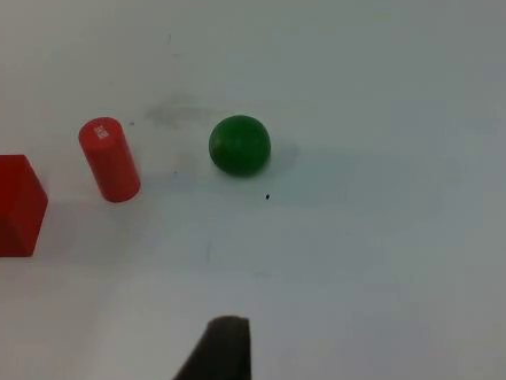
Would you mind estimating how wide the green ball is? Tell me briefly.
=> Something like 43 millimeters.
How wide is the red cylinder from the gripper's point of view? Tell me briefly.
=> 27 millimeters or so.
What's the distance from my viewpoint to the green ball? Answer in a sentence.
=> Its depth is about 491 millimeters.
